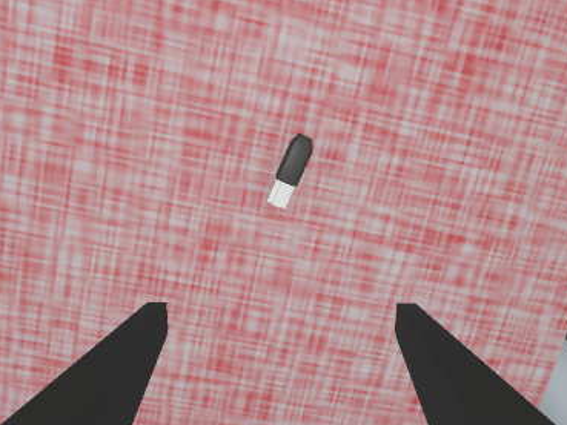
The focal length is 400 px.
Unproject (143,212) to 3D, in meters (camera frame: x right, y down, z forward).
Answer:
(-0.085, -0.002, 0.248)

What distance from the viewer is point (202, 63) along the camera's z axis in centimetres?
22.2

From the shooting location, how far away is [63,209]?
24.6cm

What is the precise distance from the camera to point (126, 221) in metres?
0.25

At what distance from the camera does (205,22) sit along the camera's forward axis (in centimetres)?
21.6

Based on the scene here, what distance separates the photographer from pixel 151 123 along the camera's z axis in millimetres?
232

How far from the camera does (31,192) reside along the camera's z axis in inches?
9.54

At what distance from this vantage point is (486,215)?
10.01 inches

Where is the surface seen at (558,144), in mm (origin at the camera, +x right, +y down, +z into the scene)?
(169, -44, 242)

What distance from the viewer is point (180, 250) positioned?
10.07 inches

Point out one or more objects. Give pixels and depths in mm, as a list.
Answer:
- plug (291,169): 229 mm
